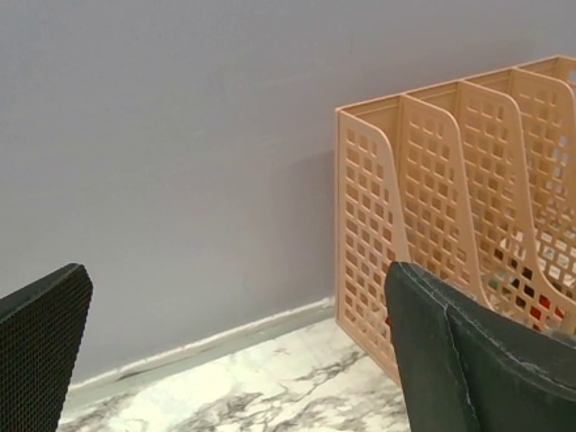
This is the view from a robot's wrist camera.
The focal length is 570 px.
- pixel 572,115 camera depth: 24 inches
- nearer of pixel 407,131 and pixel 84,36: Pixel 84,36
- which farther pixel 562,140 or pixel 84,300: Pixel 562,140
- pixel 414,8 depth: 24 inches
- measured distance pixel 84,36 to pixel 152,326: 13 inches
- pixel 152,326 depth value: 25 inches
